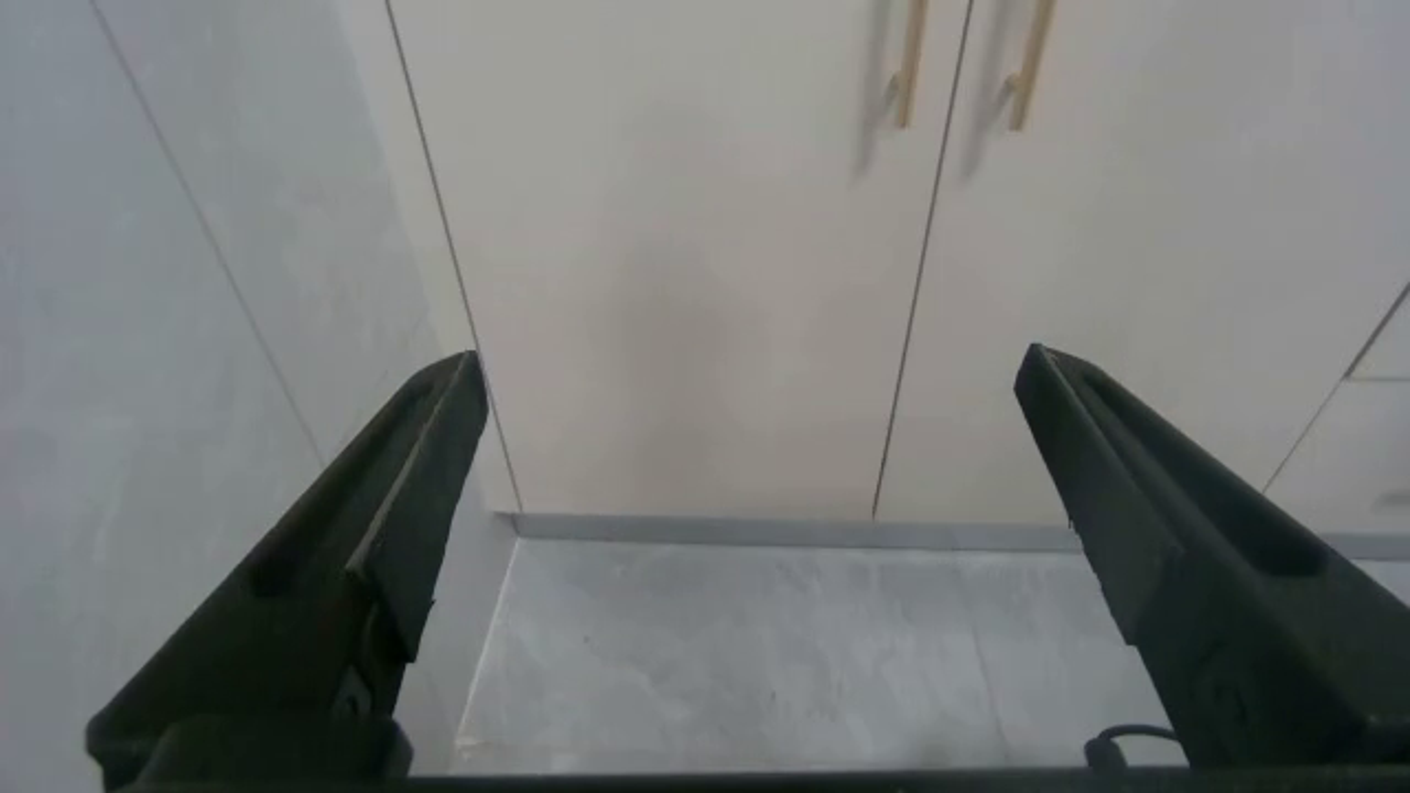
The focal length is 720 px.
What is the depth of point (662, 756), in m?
0.746
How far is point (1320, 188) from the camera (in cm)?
58.4
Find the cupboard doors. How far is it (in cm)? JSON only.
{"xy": [684, 265], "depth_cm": 64.2}
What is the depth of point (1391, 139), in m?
0.558
